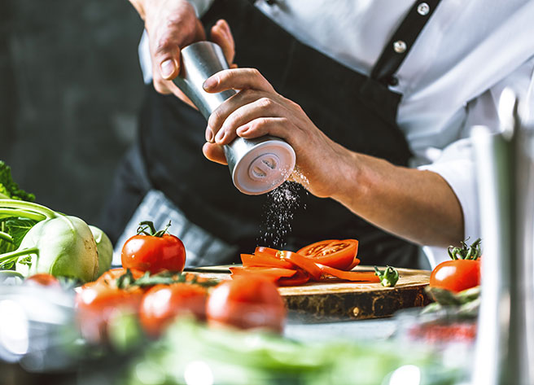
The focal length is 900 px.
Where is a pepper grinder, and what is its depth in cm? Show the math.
Location: (240, 152)
Opposite edges: (185, 48), (274, 188)
Size in pixels = √((274 - 185)² + (188 - 48)²) = 166 px
Physical size ≈ 16.2 cm
Depth = focal length · physical size / size in pixels = 900 · 16.2 / 166 = 87.8 cm
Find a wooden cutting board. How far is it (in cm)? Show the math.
Location: (346, 295)
Opposite edges: (194, 271), (431, 300)
Size in pixels = √((431 - 194)² + (300 - 271)²) = 239 px
Physical size ≈ 22.1 cm
Depth = focal length · physical size / size in pixels = 900 · 22.1 / 239 = 83.2 cm
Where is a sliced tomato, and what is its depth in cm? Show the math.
Location: (264, 272)
Opposite edges: (229, 269), (295, 273)
Size in pixels = √((295 - 229)² + (273 - 269)²) = 66 px
Physical size ≈ 6.3 cm
Depth = focal length · physical size / size in pixels = 900 · 6.3 / 66 = 85.9 cm
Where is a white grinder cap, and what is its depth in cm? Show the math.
Location: (264, 167)
Opposite edges: (235, 185), (292, 148)
Size in pixels = √((292 - 235)² + (185 - 148)²) = 68 px
Physical size ≈ 6.6 cm
Depth = focal length · physical size / size in pixels = 900 · 6.6 / 68 = 87.4 cm
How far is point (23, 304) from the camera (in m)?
0.60
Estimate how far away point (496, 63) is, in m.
1.12
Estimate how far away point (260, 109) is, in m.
0.88
